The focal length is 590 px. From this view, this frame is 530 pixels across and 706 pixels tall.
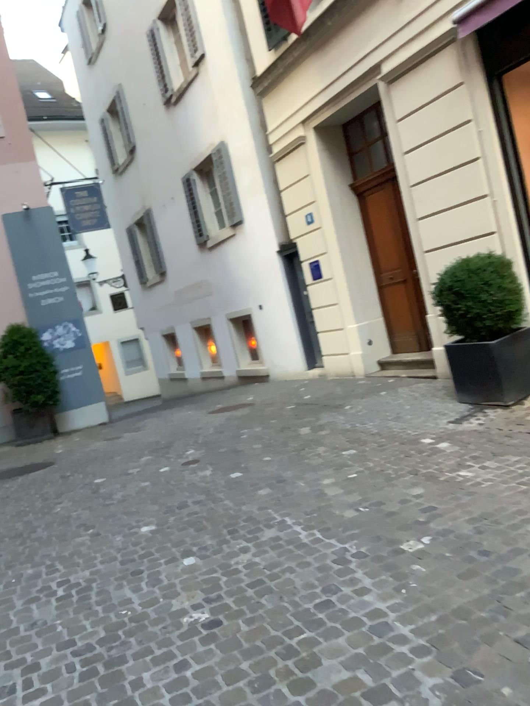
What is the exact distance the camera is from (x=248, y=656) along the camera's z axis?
88.7 inches

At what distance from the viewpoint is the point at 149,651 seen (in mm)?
2420

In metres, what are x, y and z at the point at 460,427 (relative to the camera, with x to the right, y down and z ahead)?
(1.66, 0.69, 4.97)

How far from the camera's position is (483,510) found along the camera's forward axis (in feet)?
10.7

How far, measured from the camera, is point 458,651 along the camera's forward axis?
6.86 feet

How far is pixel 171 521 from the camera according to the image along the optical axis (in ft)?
12.8

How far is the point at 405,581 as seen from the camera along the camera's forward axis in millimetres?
2617

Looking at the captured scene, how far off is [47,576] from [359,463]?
2325 millimetres

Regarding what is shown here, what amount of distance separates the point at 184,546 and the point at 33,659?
3.54 feet

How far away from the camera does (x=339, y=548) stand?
306 cm

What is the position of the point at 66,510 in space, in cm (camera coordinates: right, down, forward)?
(-156, 130, 466)

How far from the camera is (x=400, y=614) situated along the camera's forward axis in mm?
2361

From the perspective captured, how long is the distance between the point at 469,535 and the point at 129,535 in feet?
6.79

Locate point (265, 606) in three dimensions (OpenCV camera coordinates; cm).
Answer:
(1, 115, 259)

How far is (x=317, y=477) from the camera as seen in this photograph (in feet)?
14.4
